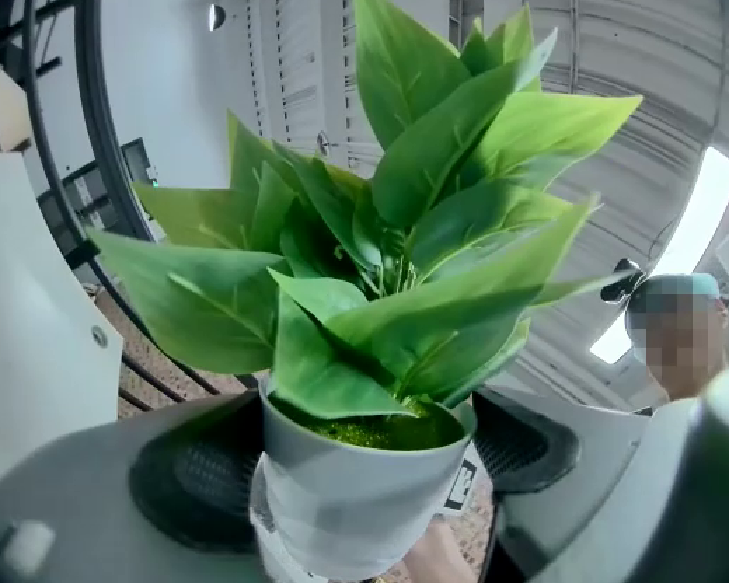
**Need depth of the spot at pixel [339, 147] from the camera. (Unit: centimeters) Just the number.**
237.7

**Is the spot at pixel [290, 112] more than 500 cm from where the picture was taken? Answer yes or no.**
No

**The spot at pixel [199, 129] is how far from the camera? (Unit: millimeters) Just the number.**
3233

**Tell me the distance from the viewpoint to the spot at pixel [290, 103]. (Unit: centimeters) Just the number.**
272.3

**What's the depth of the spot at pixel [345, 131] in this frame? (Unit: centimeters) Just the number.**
227.7

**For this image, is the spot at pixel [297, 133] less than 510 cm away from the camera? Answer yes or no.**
Yes

